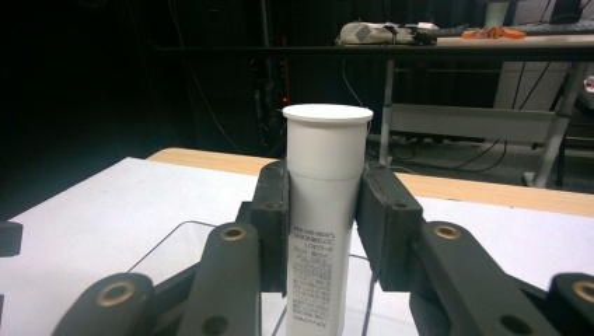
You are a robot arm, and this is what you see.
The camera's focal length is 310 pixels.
Estimate the distance between the camera and the white capped tube near x=322, y=210. Answer in centimetres. Format: JSON
Answer:
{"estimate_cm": 9.0}
As seen in the photo, which lies farther from the camera: the spot at x=58, y=247 or the spot at x=116, y=88? Format: JSON
Answer:
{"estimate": "spot at x=116, y=88"}
Which is the more distant of the spot at x=343, y=160 and the spot at x=178, y=175? Format: JSON
Answer:
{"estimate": "spot at x=178, y=175"}
What is the depth value of the spot at x=378, y=317? Answer in centimetres. Format: JSON
Answer:
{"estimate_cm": 23.9}
Please determine how far apart the spot at x=35, y=212 and the white capped tube near x=322, y=210 are. Answer in centimetres. Format: JSON
Answer:
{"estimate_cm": 48.0}
What's the depth of the spot at x=217, y=259 in this frame? Answer in centimetres. Format: JSON
Answer:
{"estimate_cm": 6.1}
